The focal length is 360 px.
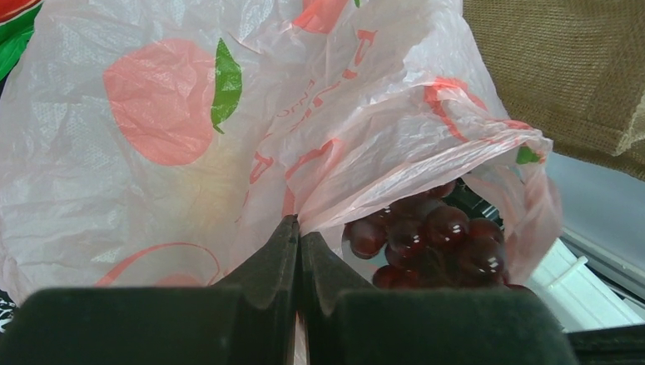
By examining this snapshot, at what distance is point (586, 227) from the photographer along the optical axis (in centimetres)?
64.0

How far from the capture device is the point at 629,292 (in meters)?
0.567

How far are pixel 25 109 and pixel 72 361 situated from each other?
0.223 m

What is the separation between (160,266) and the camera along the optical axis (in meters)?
0.214

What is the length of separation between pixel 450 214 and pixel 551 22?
184 mm

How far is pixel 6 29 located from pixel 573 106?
33.5 centimetres

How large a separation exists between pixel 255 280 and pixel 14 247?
188 mm

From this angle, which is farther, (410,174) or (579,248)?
(579,248)

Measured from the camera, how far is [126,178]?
208 mm

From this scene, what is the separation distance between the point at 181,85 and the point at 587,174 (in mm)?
687

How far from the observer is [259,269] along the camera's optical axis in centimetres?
8.8

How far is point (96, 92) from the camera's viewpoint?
196mm

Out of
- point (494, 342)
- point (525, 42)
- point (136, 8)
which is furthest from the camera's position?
point (525, 42)

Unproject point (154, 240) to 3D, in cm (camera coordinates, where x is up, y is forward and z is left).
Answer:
(-3.5, 21.4, 10.3)

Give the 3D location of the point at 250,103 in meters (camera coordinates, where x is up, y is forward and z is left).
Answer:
(0.050, 0.225, 0.046)

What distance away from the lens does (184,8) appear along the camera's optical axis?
0.679ft

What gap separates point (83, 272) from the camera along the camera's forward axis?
0.662 feet

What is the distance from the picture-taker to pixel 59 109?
0.631ft

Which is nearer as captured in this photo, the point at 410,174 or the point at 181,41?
the point at 410,174

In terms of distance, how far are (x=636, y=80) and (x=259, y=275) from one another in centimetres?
24.9

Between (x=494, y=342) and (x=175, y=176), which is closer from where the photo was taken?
(x=494, y=342)

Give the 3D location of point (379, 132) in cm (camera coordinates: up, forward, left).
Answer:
(1.8, 13.2, -2.1)

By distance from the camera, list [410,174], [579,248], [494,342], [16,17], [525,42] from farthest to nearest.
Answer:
[579,248] > [525,42] > [16,17] > [410,174] > [494,342]
